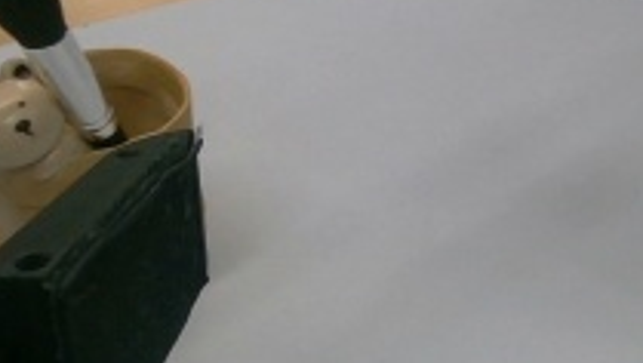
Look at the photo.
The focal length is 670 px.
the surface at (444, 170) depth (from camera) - 0.35 m.
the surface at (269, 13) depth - 0.46 m.
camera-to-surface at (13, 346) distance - 0.07 m.
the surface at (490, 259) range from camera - 0.30 m.
